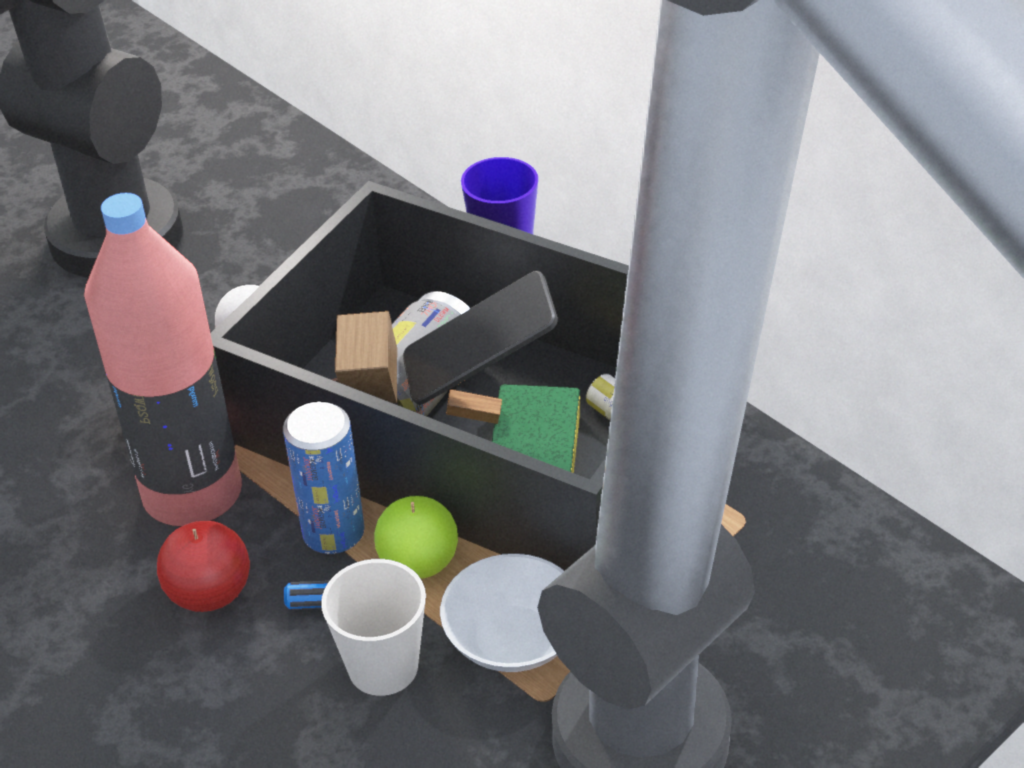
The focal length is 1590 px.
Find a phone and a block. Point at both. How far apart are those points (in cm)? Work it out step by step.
Phone: pixel (479, 337), depth ~ 135.7 cm
Block: pixel (474, 406), depth ~ 139.2 cm
Difference across the image ~ 5.9 cm
Depth difference = 139.2 - 135.7 = 3.5 cm
Distance = sqrt(difference across the image**2 + depth difference**2) = sqrt(5.9**2 + 3.5**2) = 6.9 cm
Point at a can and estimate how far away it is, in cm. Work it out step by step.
Position in the image: (324, 477)
Edges: (293, 483), (356, 473)
Span in pixels = sqrt((356 - 293)**2 + (483 - 473)**2) = 64 px
True span ~ 5.1 cm
Distance from the camera = focal length * true span / span in pixels = 1590 * 5.1 / 64 = 126.7 cm
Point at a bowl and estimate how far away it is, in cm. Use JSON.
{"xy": [500, 612], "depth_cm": 128.9}
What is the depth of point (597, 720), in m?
1.153
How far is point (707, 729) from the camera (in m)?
1.167
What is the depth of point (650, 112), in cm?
77.9
